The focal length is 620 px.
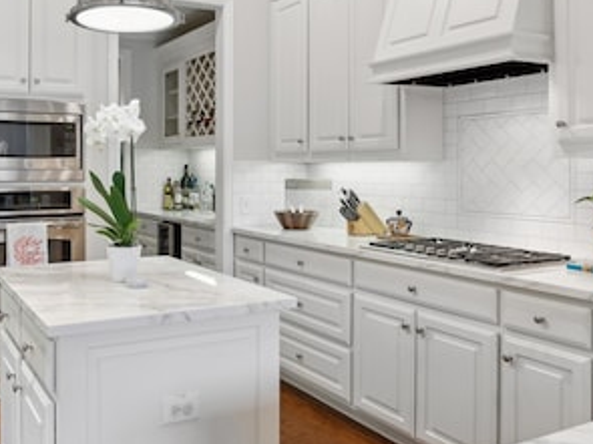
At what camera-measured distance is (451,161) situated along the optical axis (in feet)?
12.1

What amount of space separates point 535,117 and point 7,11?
9.31 ft

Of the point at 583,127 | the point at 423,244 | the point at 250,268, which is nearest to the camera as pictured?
the point at 583,127

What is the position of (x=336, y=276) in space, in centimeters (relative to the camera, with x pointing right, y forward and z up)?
(18, 341, -28)

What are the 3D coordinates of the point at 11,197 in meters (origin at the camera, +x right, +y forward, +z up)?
(-1.63, 3.31, 0.13)

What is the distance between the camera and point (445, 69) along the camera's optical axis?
3.00m

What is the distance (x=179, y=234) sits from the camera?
487cm

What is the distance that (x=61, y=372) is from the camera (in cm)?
164

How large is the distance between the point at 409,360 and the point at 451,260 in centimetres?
52

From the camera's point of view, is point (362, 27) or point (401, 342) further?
point (362, 27)

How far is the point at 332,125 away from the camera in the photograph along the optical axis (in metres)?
3.89

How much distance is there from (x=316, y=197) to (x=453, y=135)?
46.2 inches

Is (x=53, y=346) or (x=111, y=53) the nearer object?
(x=53, y=346)

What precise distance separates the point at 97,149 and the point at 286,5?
1656 millimetres

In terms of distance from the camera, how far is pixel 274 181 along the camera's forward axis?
451cm

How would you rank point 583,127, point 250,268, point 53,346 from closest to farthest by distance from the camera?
point 53,346, point 583,127, point 250,268

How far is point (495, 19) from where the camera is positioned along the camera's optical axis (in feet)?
8.96

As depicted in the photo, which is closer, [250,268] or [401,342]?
[401,342]

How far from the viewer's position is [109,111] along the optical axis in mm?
2059

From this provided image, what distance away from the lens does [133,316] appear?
171 cm

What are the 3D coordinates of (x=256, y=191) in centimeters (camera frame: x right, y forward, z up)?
(-30, 441, 22)

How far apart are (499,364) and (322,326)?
1070 millimetres

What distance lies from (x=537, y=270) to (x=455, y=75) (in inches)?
40.3
